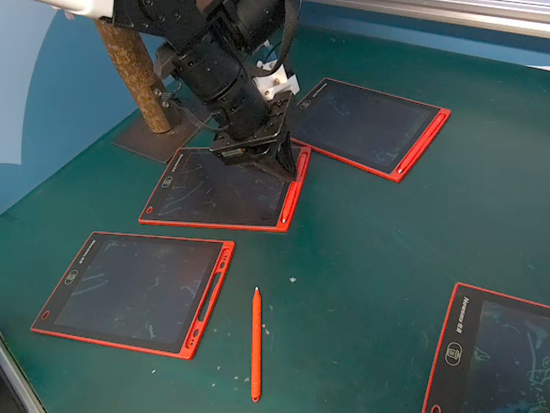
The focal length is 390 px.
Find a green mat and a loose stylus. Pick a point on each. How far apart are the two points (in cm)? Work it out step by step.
Green mat: at (526, 226), depth ≈ 42.5 cm
Loose stylus: at (256, 344), depth ≈ 40.6 cm
Gap across the image ≈ 31.3 cm
Depth gap = 42.5 - 40.6 = 1.9 cm
Straight-line distance = √(gap across the image² + depth gap²) = √(31.3² + 1.9²) = 31.4 cm
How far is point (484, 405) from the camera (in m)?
0.332
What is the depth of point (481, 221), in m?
0.440
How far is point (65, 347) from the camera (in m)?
0.453
